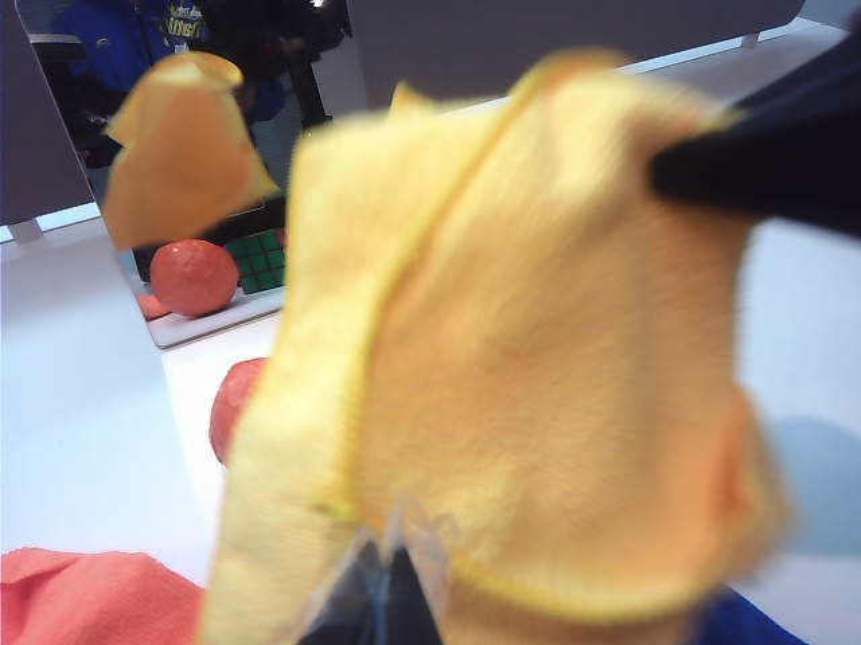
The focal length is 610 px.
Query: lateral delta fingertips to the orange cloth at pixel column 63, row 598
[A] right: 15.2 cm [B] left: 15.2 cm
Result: B
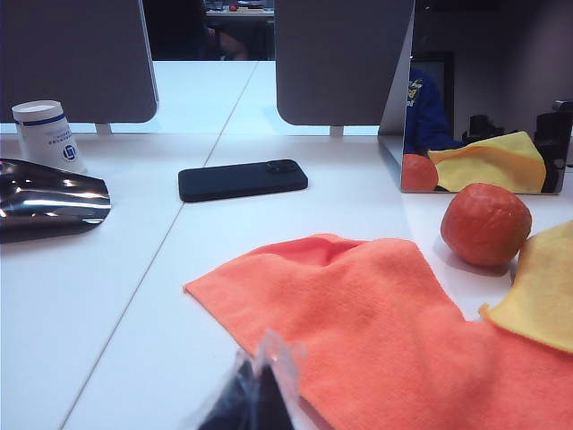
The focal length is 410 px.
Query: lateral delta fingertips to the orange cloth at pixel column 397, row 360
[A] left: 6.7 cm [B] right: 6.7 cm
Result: B
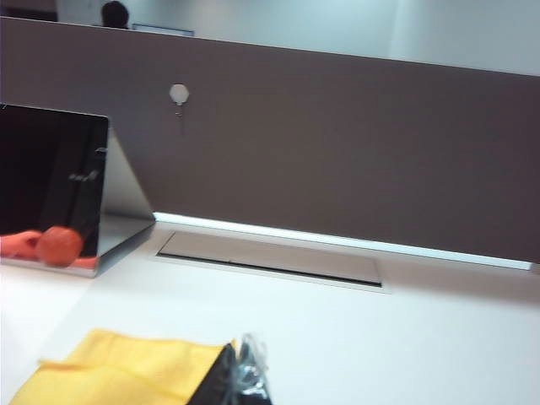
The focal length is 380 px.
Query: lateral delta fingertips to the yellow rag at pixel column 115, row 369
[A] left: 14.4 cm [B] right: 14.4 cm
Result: A
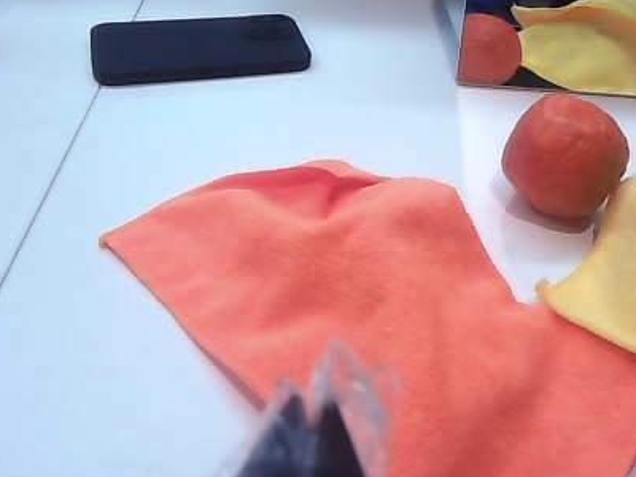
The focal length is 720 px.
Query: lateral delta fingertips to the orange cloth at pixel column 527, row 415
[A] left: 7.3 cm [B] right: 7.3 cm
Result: B
